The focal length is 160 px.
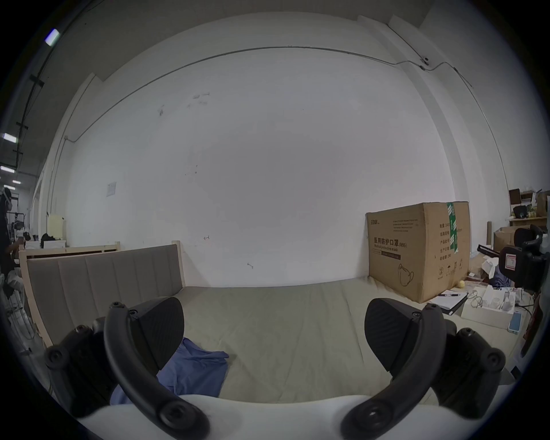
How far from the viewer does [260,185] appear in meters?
1.16

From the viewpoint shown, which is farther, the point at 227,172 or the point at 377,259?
the point at 227,172

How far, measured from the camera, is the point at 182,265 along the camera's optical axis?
1103 millimetres

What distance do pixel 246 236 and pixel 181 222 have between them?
1.737 feet

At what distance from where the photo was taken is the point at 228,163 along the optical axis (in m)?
1.16

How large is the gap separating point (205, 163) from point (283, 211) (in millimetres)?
715

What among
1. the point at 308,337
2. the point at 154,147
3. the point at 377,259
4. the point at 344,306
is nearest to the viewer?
the point at 308,337

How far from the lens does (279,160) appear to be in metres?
1.18

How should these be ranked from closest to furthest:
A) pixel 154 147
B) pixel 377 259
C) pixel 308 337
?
1. pixel 308 337
2. pixel 377 259
3. pixel 154 147

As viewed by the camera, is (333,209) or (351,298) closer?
(351,298)

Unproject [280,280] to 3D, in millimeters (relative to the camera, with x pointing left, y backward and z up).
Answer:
(-40, -1136, -435)

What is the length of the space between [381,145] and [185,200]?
1753 millimetres

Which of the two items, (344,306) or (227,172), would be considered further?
(227,172)

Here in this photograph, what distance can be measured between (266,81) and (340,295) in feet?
6.25

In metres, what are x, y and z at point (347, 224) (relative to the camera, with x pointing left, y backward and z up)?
(-0.551, -1.175, -0.031)

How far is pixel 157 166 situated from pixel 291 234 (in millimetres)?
1274

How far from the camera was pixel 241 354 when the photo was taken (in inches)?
16.59

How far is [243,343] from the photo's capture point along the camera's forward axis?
0.48 meters

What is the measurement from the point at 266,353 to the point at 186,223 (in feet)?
3.40

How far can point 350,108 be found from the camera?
1204 mm

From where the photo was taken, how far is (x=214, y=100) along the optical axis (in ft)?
3.88

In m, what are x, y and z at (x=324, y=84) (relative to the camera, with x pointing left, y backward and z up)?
(-0.489, -1.213, 1.364)

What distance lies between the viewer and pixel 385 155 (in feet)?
3.90
